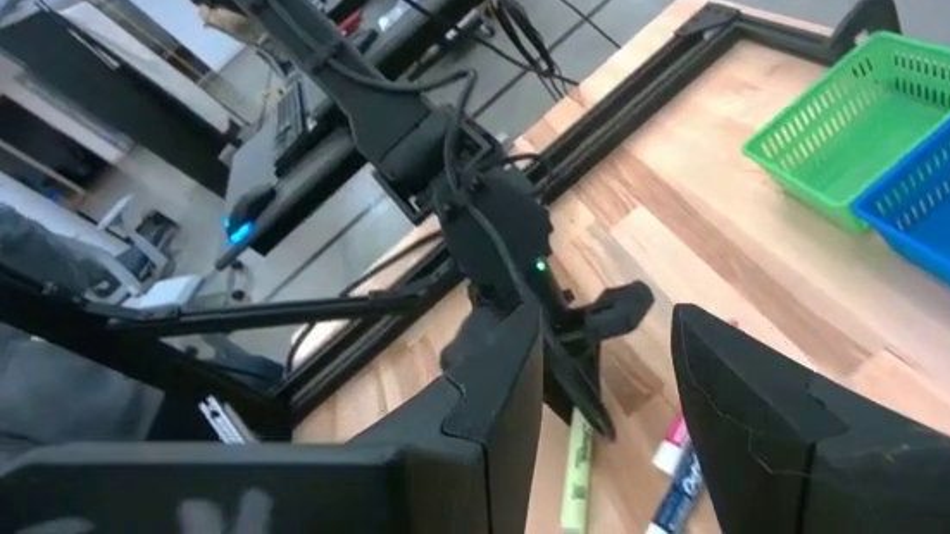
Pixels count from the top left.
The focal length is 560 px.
Input: How much approach distance remains between the fingertips and the pink marker at column 668, row 455?
Output: 21.0 cm forward.
Input: Is the pink marker at column 668, row 455 on the gripper's right or left side?
Output: Right.
Input: In the end effector's frame, what displacement reaches the blue dry-erase marker at column 683, row 493?
Output: Looks like 7.4 cm to the right, 23.7 cm down and 18.5 cm forward.
